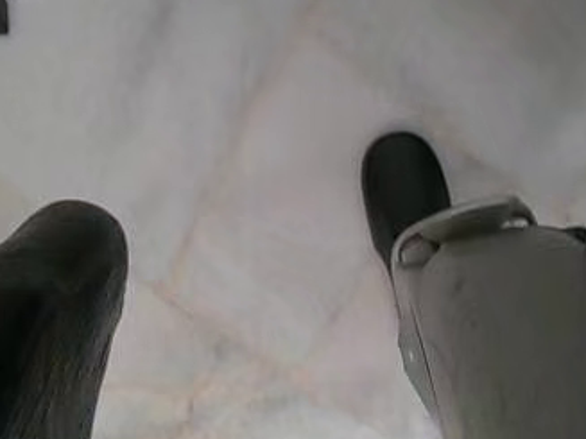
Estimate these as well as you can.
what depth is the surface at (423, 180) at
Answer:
567 mm
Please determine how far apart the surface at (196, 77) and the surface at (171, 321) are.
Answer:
209 mm
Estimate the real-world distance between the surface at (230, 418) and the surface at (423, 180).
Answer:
267 mm
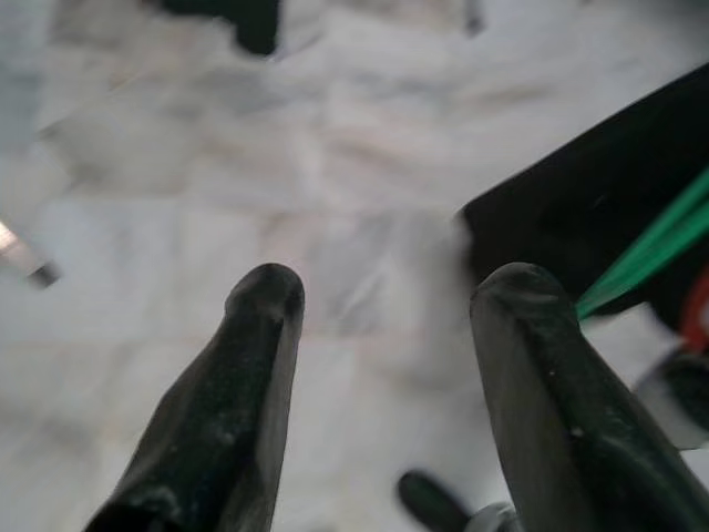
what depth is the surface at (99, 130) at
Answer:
869 mm
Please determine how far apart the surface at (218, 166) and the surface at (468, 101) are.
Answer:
533 mm
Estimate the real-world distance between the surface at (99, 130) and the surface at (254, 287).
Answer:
964 mm
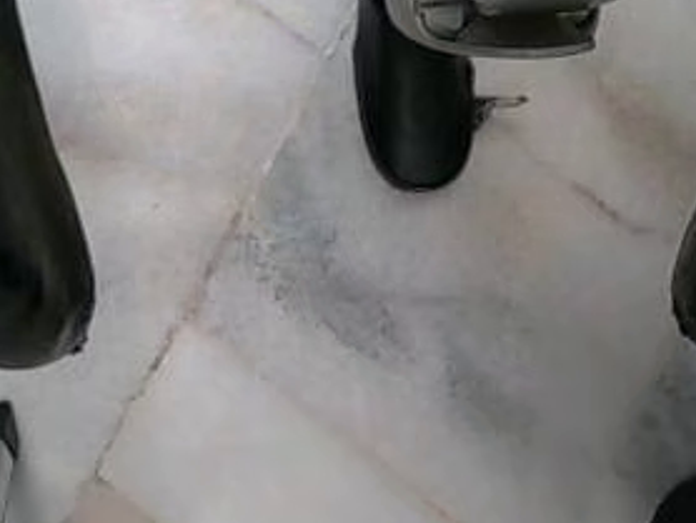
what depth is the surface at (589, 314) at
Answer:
620 mm
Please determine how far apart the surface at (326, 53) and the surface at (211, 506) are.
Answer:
286 mm
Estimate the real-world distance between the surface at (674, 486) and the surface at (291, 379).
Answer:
253 mm
